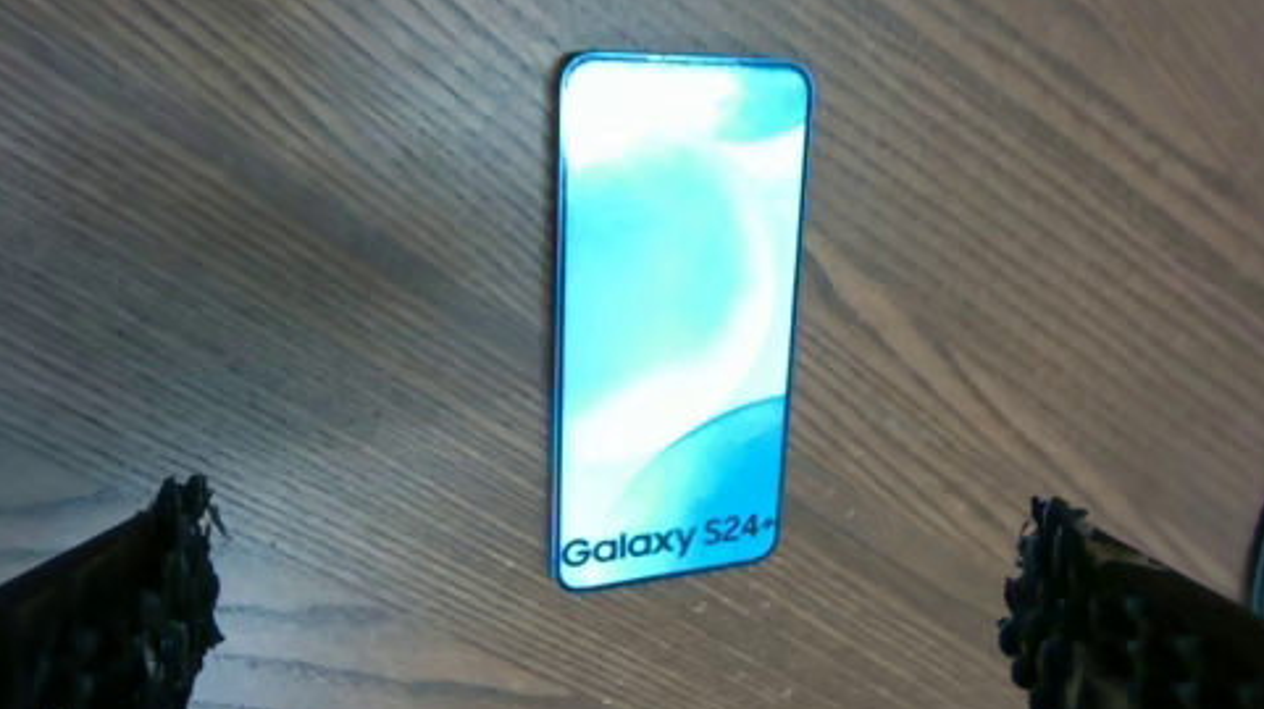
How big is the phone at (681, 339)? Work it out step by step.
Actual size ~ 15.6 cm
Edges: (677, 572), (686, 55)
Size in pixels = sqrt((686 - 677)**2 + (572 - 55)**2) = 517 px
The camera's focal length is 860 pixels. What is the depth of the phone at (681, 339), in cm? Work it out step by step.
Distance from the camera = focal length * actual size / size in pixels = 860 * 15.6 / 517 = 25.9 cm
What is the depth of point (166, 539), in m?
0.086
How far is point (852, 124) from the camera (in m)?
0.264
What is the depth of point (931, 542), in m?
0.309
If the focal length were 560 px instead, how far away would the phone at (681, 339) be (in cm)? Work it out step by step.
Distance from the camera = focal length * actual size / size in pixels = 560 * 15.6 / 517 = 16.9 cm
